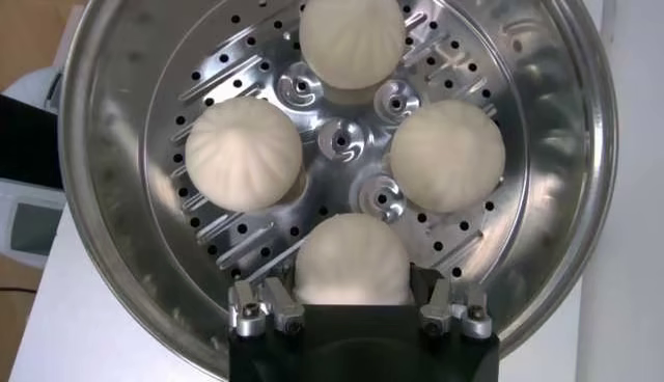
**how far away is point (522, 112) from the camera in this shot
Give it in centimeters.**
24.8 cm

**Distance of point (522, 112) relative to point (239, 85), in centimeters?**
20.8 cm

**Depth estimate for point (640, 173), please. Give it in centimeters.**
35.5 cm

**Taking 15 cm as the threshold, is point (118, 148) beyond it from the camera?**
yep

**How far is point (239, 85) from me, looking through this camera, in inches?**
10.0 in

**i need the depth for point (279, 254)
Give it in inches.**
9.5 in

